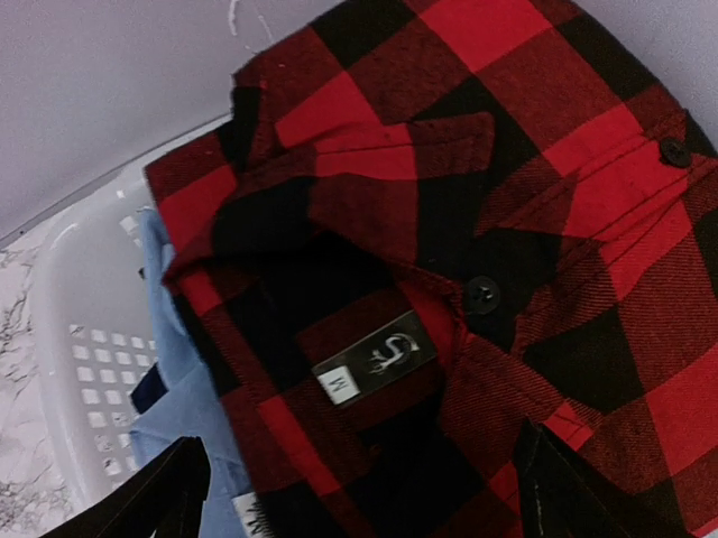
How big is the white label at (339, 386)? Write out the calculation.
Real size ≈ 1.1 cm
Endpoints: (331, 370), (346, 400)
Size in pixels = √((346 - 331)² + (400 - 370)²) = 34 px
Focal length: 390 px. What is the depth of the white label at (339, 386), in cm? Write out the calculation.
Distance = focal length · real size / size in pixels = 390 · 1.1 / 34 = 12.6 cm
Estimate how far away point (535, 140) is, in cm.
10.9
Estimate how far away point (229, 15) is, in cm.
23.7
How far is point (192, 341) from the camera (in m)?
0.130
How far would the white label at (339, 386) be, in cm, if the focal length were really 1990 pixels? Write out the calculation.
Distance = focal length · real size / size in pixels = 1990 · 1.1 / 34 = 64.4 cm
